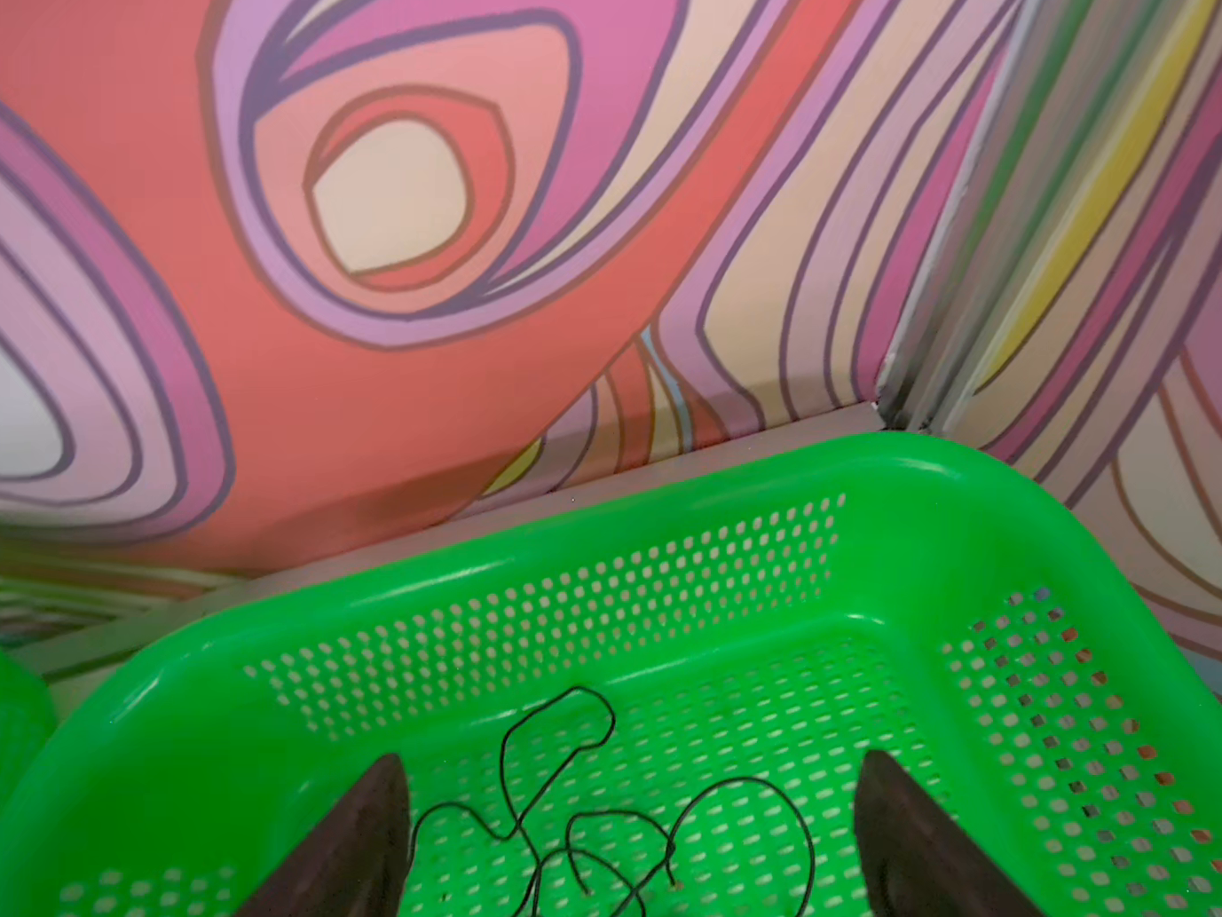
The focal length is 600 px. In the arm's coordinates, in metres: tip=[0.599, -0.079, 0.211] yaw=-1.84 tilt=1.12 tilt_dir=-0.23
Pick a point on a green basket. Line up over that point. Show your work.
Green basket: at (836, 599)
Going straight down, the gripper lands at: (657, 877)
Gap right in the image ≈ 0.089 m
Gap up in the image ≈ 0.105 m
Image right, in the arm's axes = (cos(yaw), sin(yaw)) = (cos(-1.84), sin(-1.84)) = (-0.266, -0.964)
Image up, in the arm's axes = (-sin(yaw), cos(yaw)) = (0.964, -0.266)
Move = gap right × image right + gap up × image up = 0.089 × (-0.266, -0.964) + 0.105 × (0.964, -0.266) = (0.078, -0.114) m
Target = tip + move = (0.599, -0.079) + (0.078, -0.114) = (0.677, -0.193) m
Distance to move = √(0.078² + (-0.114)²) = 0.138 m
Lined up already (within 0.02 m)? 0.138 ≥ 0.02, so no
